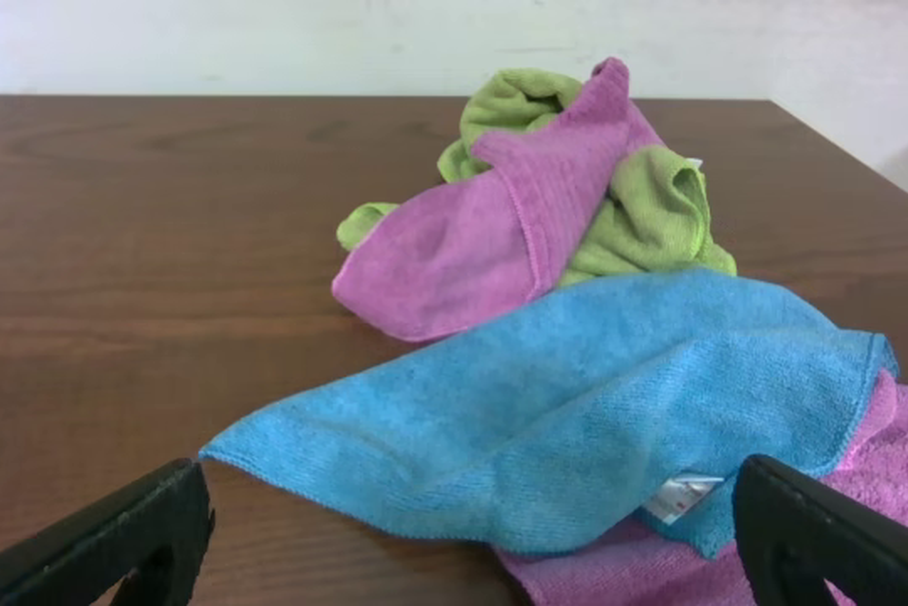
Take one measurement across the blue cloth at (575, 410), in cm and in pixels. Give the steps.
Real span ≈ 24.9 cm
Opposite edges: (270, 405), (862, 416)
Span in the image = √((862 - 270)² + (416 - 405)²) = 592 px
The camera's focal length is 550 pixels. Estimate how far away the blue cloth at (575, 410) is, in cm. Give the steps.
Distance from the camera = focal length × real span / span in the image = 550 × 24.9 / 592 = 23.1 cm
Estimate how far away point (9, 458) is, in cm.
24.5
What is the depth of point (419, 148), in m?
0.503
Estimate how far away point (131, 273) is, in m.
0.343
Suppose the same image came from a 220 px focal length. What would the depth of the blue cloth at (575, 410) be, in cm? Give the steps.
Distance from the camera = focal length × real span / span in the image = 220 × 24.9 / 592 = 9.3 cm
